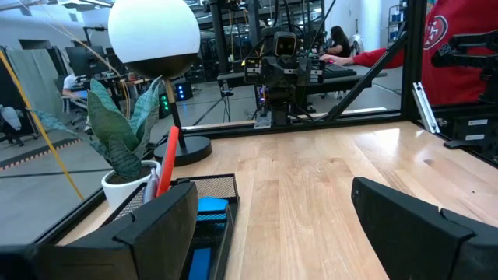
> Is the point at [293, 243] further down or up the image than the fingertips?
Down.
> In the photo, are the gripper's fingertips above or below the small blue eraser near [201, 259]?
Above.
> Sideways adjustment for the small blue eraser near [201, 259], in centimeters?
7.3 to the left
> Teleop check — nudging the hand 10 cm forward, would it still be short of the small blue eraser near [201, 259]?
Yes.
